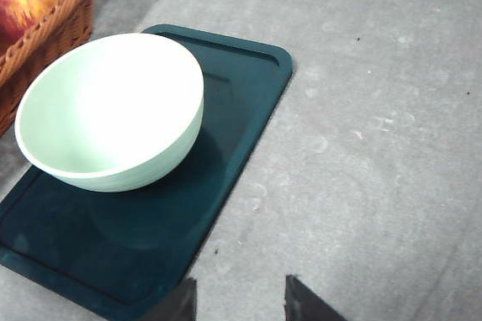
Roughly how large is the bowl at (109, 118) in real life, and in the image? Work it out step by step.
Real size ≈ 12.9 cm
Opposite edges: (17, 112), (202, 112)
Size in the image = 202 - 17 = 185 px
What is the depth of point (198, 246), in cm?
26.6
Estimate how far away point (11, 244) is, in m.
0.286
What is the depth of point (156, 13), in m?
0.411
